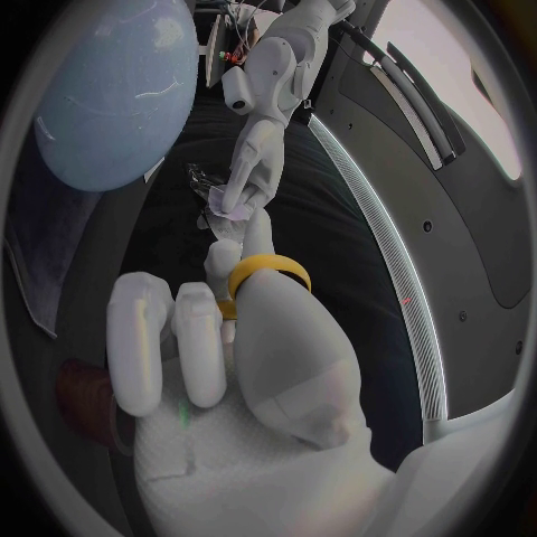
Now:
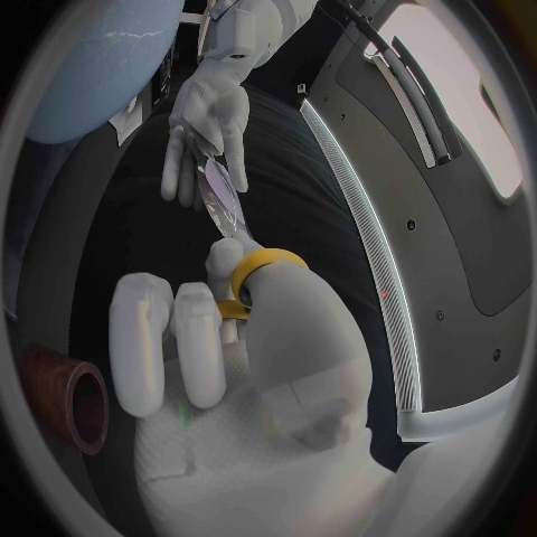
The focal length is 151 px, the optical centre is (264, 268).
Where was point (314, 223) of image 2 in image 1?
[331, 237]
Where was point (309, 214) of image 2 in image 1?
[324, 228]
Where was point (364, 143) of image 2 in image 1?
[373, 150]
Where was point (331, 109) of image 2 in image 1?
[338, 120]
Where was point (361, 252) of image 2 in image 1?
[379, 260]
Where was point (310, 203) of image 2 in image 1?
[325, 217]
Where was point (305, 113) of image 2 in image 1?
[314, 128]
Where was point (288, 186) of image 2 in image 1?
[302, 203]
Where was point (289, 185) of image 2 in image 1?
[303, 202]
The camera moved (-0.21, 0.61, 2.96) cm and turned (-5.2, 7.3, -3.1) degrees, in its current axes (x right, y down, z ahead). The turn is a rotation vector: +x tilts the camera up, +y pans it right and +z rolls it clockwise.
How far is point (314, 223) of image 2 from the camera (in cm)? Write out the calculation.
Same point in image 1: (331, 237)
Lens distortion: too large to triangulate
Depth by eye ≈ 107.8 cm
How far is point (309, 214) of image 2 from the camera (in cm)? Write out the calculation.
Same point in image 1: (324, 228)
Lens distortion: too large to triangulate
Depth by eye ≈ 108.3 cm
